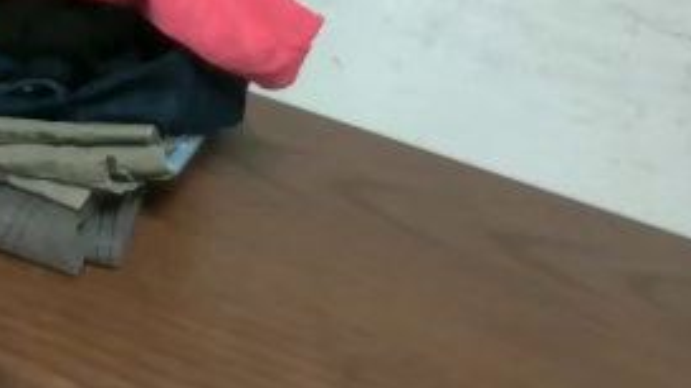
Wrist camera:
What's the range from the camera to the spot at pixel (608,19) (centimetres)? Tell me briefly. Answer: Approximately 59.0 cm.
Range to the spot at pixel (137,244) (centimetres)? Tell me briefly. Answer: The spot at pixel (137,244) sits about 40.6 cm away.
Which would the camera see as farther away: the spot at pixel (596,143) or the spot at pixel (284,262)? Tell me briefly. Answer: The spot at pixel (596,143) is further away.
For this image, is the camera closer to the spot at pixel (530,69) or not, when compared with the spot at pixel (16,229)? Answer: No
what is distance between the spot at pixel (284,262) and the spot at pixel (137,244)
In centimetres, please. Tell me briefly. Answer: ~8.1 cm
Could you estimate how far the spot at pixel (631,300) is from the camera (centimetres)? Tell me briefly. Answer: Depth: 54.7 cm.
